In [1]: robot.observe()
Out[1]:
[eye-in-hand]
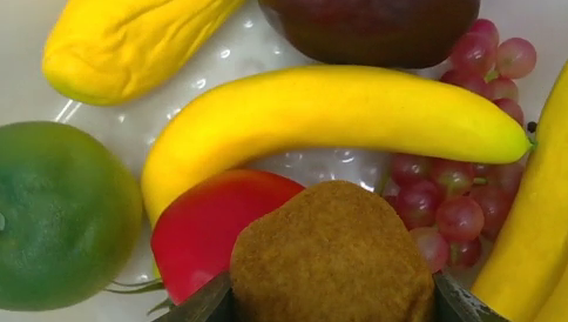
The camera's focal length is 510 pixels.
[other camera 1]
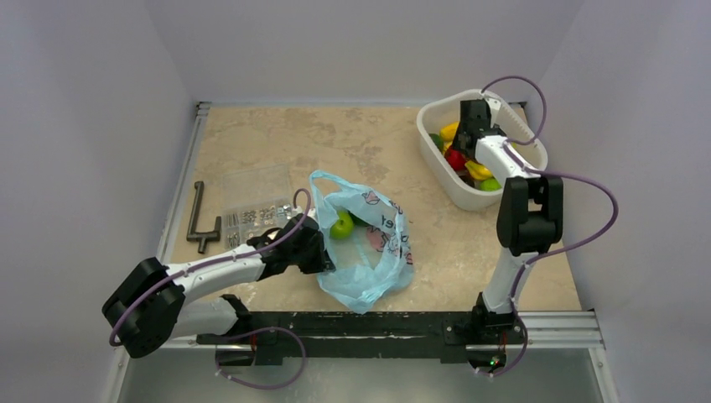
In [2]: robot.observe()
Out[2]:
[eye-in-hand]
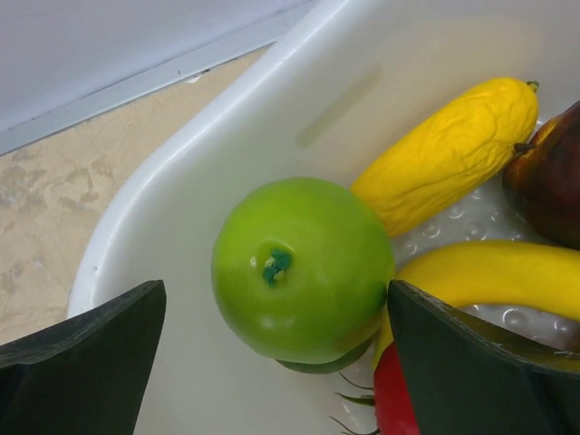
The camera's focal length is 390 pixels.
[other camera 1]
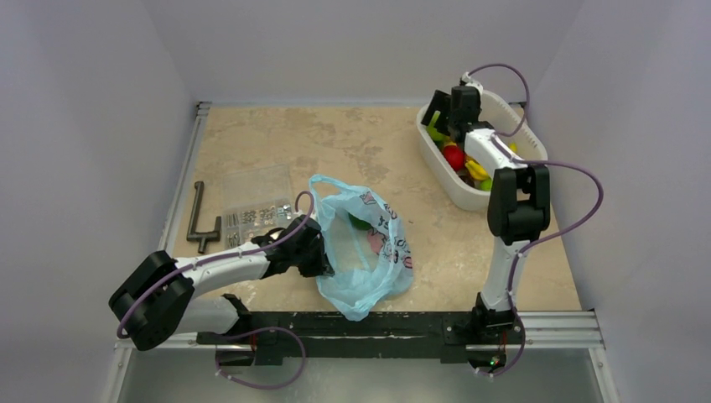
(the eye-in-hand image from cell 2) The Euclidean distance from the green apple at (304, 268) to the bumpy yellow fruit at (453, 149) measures 12.0 cm.
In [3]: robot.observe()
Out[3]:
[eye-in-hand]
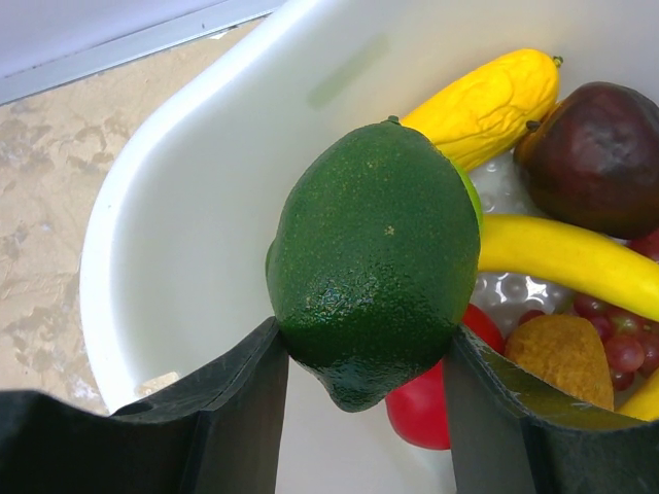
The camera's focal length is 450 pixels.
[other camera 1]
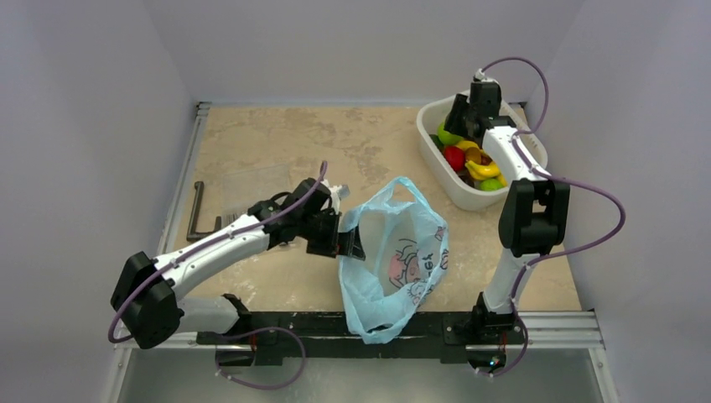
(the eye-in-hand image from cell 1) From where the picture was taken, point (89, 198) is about 19.2 cm away.
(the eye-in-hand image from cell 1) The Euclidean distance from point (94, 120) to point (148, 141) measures 2.3 cm.
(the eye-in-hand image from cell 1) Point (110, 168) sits 20.3 cm from the camera.
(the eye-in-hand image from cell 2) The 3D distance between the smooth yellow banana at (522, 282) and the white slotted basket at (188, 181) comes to 15.7 cm.
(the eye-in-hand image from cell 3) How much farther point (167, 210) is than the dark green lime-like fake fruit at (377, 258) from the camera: 7.7 cm.
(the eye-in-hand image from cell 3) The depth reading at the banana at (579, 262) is 20.7 cm.
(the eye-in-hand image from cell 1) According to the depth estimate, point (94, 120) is 23.0 cm from the camera.
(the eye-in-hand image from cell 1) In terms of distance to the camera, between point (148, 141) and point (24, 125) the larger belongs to point (148, 141).
